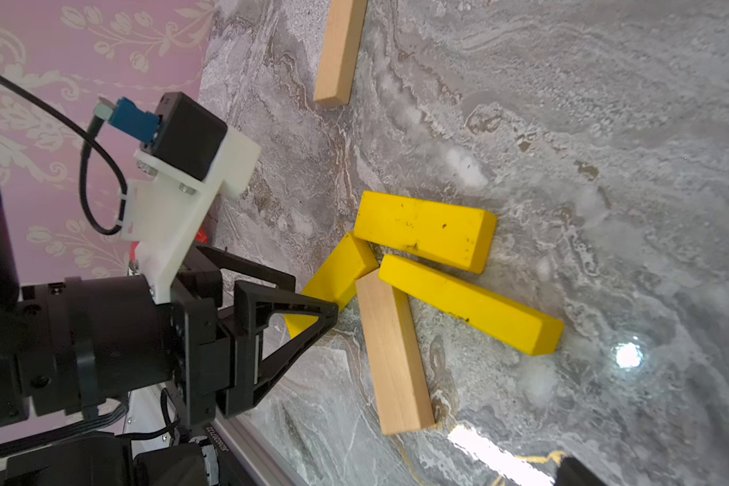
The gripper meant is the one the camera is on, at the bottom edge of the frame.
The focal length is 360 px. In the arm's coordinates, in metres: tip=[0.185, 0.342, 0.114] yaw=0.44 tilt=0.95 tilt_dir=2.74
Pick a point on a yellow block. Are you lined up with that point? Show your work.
Yellow block: at (526, 329)
Spot straight below the gripper: (526, 424)
Offset right in the picture ≈ 0.015 m
Offset up in the picture ≈ 0.039 m
Picture right, in the arm's axes = (cos(yaw), sin(yaw)) = (cos(0.44), sin(0.44)) = (0.905, 0.426)
Picture up, in the arm's axes = (-sin(yaw), cos(yaw)) = (-0.426, 0.905)
Move = offset right · picture right + offset up · picture up = 0.015 · (0.905, 0.426) + 0.039 · (-0.426, 0.905) = (-0.003, 0.042) m
Goal = tip + move = (0.185, 0.342) + (-0.003, 0.042) = (0.182, 0.384) m
Length of the move = √((-0.003)² + 0.042²) = 0.042 m
Lined up (within 0.02 m)? 0.042 ≥ 0.02, so no
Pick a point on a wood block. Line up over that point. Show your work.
Wood block: at (391, 340)
Spot straight below the gripper: (526, 424)
Offset right in the picture ≈ -0.069 m
Offset up in the picture ≈ 0.037 m
Picture right, in the arm's axes = (cos(yaw), sin(yaw)) = (cos(0.44), sin(0.44)) = (0.905, 0.426)
Picture up, in the arm's axes = (-sin(yaw), cos(yaw)) = (-0.426, 0.905)
Move = offset right · picture right + offset up · picture up = -0.069 · (0.905, 0.426) + 0.037 · (-0.426, 0.905) = (-0.078, 0.004) m
Goal = tip + move = (0.185, 0.342) + (-0.078, 0.004) = (0.107, 0.346) m
Length of the move = √((-0.078)² + 0.004²) = 0.078 m
Lined up to begin with (within 0.02 m)? 0.078 ≥ 0.02, so no
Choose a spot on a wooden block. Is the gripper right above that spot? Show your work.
Wooden block: at (348, 5)
Spot straight below the gripper: (526, 424)
Offset right in the picture ≈ -0.103 m
Offset up in the picture ≈ 0.269 m
Picture right, in the arm's axes = (cos(yaw), sin(yaw)) = (cos(0.44), sin(0.44)) = (0.905, 0.426)
Picture up, in the arm's axes = (-sin(yaw), cos(yaw)) = (-0.426, 0.905)
Move = offset right · picture right + offset up · picture up = -0.103 · (0.905, 0.426) + 0.269 · (-0.426, 0.905) = (-0.208, 0.200) m
Goal = tip + move = (0.185, 0.342) + (-0.208, 0.200) = (-0.023, 0.542) m
Length of the move = √((-0.208)² + 0.200²) = 0.289 m
Lined up (within 0.02 m)? 0.289 ≥ 0.02, so no
